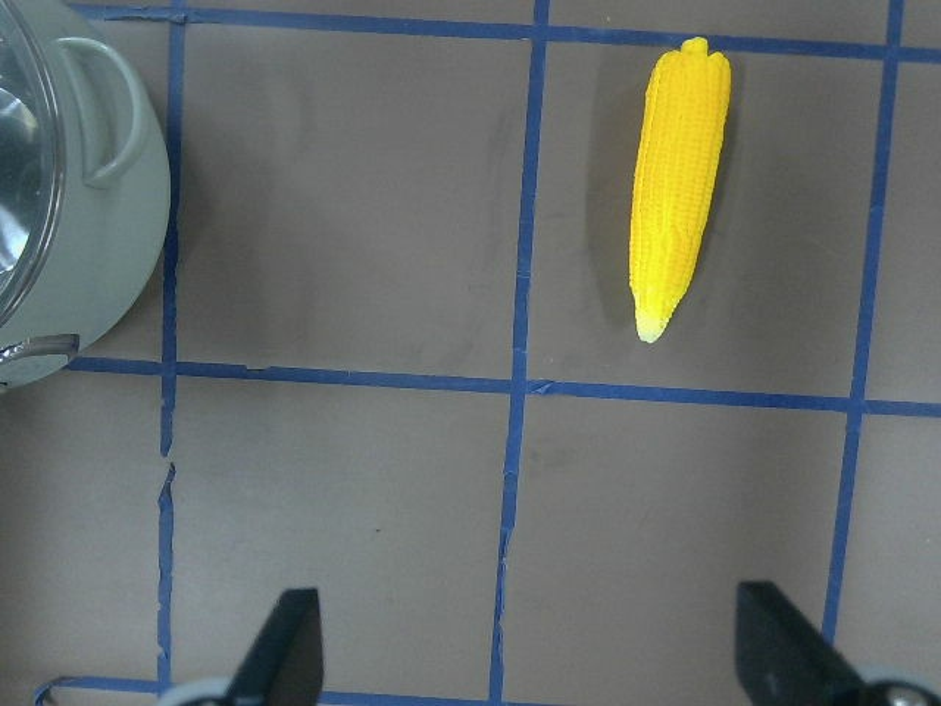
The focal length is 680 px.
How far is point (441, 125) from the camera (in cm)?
45.5
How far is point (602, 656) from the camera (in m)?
0.493
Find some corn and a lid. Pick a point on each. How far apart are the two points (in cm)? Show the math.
Corn: at (691, 80), depth: about 40.7 cm
Lid: at (21, 140), depth: about 41.6 cm
Difference in the image plane: about 40.9 cm
Depth difference = 41.6 - 40.7 = 0.9 cm
Total distance = sqrt(difference in the image plane^2 + depth difference^2) = sqrt(40.9^2 + 0.9^2) = 40.9 cm
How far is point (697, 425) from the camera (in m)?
0.474
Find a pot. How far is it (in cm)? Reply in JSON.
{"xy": [83, 150], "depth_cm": 33.8}
